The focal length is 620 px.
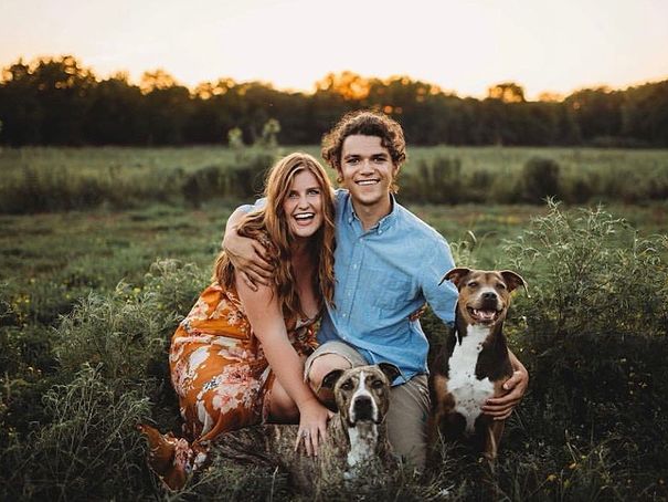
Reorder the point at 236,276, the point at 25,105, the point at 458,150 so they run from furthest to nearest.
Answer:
the point at 458,150 > the point at 25,105 > the point at 236,276

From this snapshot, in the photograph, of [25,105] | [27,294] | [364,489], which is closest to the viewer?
[364,489]

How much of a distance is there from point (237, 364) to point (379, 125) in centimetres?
193

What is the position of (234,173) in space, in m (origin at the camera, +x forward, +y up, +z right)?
(18.10, 2.27, -2.90)

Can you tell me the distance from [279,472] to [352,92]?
1661 inches

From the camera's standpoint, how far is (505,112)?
4071 centimetres

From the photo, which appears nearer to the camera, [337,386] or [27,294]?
[337,386]

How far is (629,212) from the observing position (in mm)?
14478

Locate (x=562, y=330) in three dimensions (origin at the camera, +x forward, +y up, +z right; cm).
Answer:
(473, -60, 174)

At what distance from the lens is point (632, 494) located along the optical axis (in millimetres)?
3481

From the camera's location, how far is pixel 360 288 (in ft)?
13.9

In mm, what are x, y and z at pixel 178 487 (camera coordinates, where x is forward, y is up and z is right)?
(3679, -1399, -924)

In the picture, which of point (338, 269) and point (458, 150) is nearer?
point (338, 269)

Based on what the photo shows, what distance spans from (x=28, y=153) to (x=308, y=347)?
1784 cm

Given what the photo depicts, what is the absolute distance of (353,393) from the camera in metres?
3.59

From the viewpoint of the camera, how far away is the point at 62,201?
1557cm

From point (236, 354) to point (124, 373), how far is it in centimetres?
88

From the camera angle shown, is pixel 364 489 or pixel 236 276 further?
pixel 236 276

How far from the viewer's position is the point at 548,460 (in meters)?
3.91

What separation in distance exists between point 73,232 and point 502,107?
112 feet

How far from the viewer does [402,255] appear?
13.7 ft

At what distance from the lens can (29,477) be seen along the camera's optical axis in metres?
3.27

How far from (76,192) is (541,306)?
13904 mm
